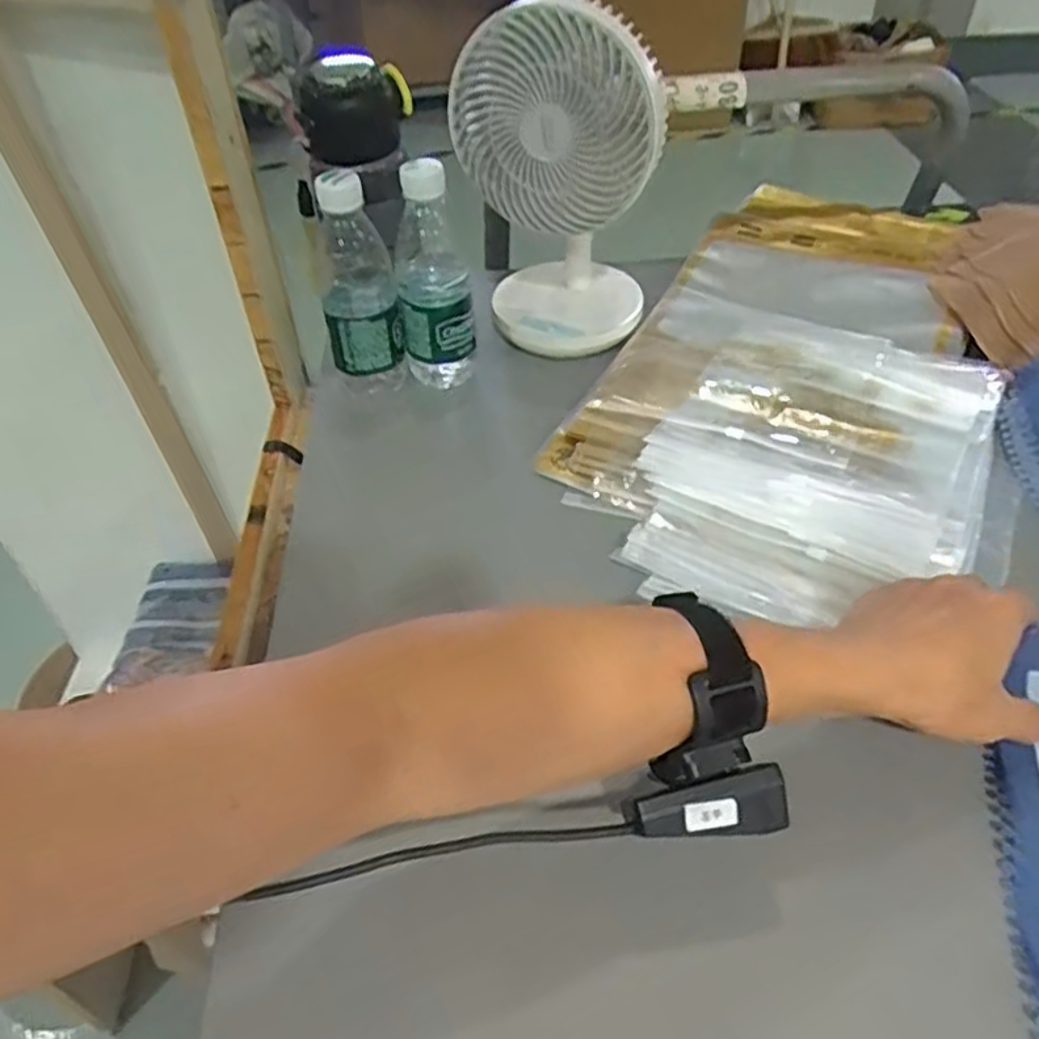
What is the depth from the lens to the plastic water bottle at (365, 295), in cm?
64.3
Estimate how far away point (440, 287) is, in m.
0.624
